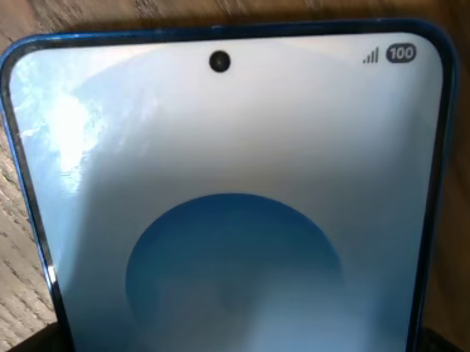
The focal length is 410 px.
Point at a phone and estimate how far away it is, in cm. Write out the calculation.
Location: (229, 148)
Edges: (32, 225), (434, 225)
Apparent span = 434 - 32 = 402 px
True span ≈ 7.5 cm
Depth = focal length * true span / apparent span = 410 * 7.5 / 402 = 7.6 cm
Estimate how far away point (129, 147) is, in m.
0.071
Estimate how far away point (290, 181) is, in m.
0.072
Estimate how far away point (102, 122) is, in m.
0.069
